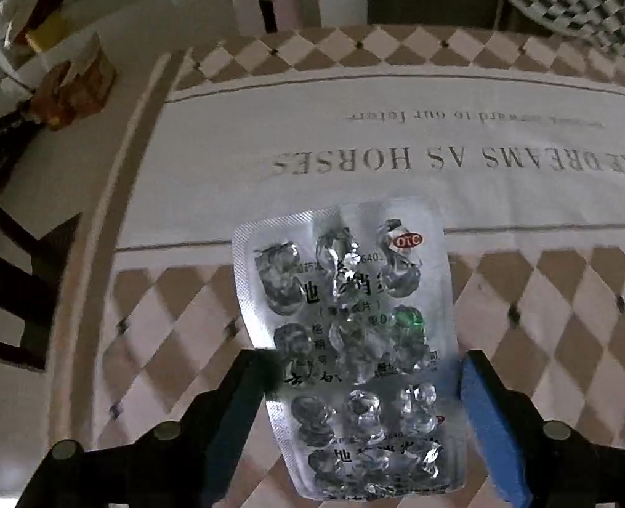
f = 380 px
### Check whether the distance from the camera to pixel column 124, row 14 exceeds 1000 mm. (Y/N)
Y

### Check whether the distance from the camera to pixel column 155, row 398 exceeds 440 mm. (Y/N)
N

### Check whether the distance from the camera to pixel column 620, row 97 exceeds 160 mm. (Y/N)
Y

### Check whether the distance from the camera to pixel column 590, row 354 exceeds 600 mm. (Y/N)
N

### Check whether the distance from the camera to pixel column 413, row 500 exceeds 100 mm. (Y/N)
Y

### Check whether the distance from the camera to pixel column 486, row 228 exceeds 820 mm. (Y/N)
N

